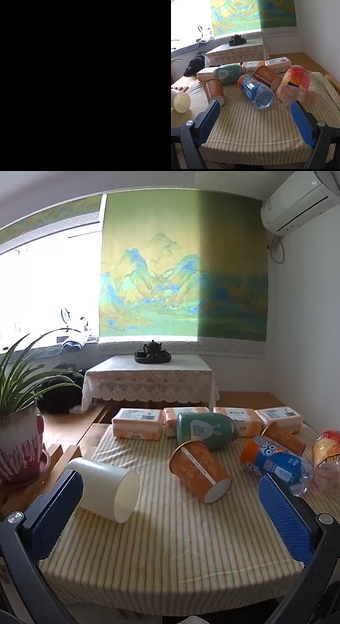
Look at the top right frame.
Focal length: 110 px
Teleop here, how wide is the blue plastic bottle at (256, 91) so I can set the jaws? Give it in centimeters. 5.9 cm
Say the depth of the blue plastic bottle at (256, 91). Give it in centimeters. 26.9 cm
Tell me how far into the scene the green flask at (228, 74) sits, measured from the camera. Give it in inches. 16.1 in
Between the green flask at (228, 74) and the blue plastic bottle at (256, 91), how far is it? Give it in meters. 0.184 m
